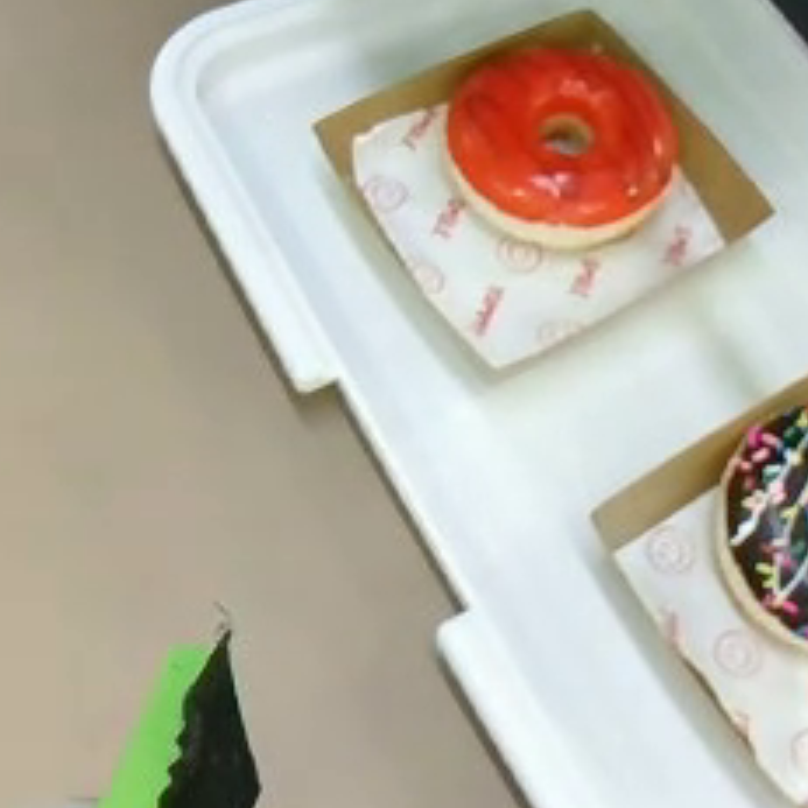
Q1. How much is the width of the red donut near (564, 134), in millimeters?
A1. 93 mm

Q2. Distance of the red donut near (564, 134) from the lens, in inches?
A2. 20 in

